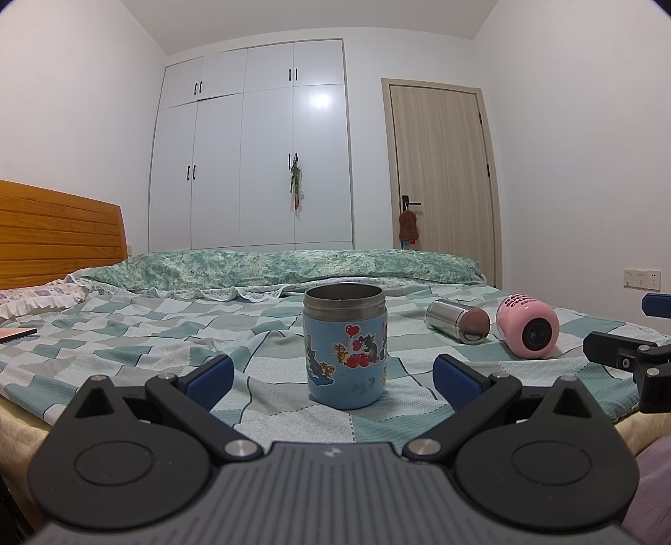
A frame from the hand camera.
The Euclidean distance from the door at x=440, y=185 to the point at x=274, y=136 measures 135.2 cm.
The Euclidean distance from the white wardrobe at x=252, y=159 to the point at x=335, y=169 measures 64.9 cm.
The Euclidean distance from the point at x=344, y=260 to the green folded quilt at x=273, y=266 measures 27.3 cm.
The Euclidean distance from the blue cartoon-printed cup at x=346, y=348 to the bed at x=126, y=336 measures 52.3 cm.
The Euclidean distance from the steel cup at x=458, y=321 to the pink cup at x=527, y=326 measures 13.0 cm.
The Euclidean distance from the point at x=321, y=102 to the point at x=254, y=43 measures 95.2 cm.
